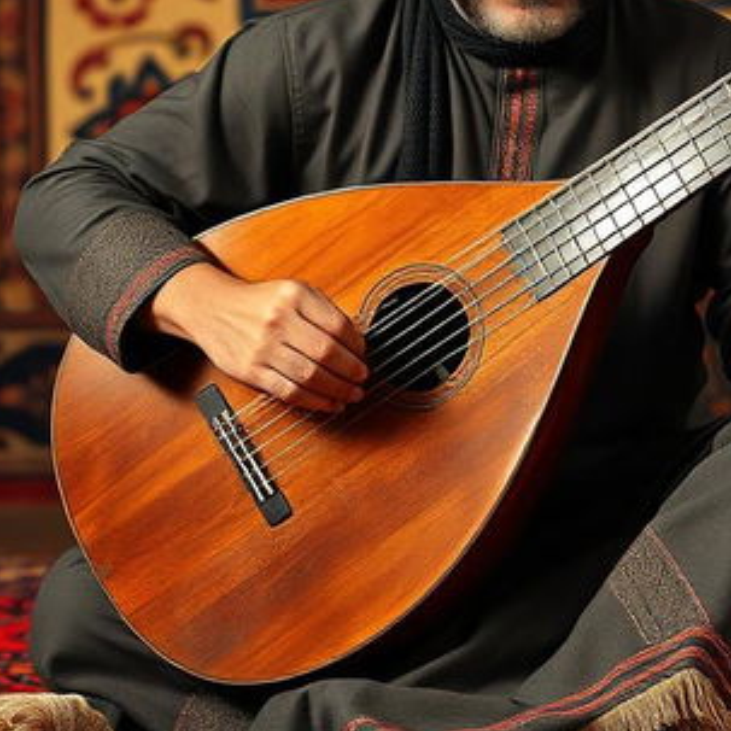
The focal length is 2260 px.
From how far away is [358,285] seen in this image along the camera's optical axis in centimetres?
223

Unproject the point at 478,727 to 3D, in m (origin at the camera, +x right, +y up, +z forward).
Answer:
(0.11, -0.34, 2.14)

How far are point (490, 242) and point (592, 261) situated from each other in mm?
115

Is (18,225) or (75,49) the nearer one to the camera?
(18,225)

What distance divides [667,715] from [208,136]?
811 mm

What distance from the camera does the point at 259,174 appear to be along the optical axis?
2466mm

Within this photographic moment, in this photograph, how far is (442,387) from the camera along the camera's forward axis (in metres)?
2.18

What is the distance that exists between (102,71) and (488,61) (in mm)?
1553

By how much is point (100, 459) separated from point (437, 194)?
0.44 metres

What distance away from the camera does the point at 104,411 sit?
2.33m

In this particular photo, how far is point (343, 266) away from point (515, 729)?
18.9 inches

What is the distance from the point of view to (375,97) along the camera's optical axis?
243cm

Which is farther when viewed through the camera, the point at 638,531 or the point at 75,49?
the point at 75,49

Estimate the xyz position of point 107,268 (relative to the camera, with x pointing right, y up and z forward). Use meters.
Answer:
(-0.26, 0.10, 2.30)

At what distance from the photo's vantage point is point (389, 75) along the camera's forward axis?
244 cm

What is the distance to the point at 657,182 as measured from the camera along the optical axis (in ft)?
6.92

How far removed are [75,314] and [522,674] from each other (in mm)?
578

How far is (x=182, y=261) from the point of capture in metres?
2.26

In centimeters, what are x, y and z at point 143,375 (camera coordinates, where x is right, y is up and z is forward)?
(-23, -1, 232)

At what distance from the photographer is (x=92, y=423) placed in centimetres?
234
